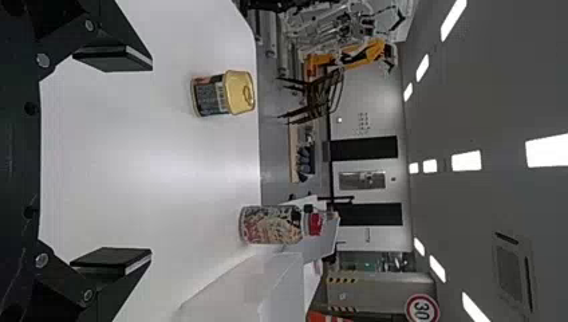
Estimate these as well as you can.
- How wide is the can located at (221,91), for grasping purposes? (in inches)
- 1.9 inches
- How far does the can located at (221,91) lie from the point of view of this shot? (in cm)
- 35.2 centimetres
